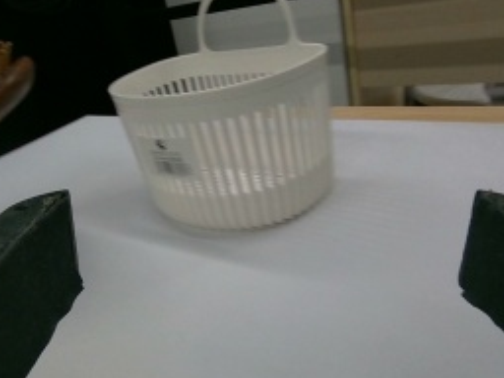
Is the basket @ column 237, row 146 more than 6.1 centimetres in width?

yes

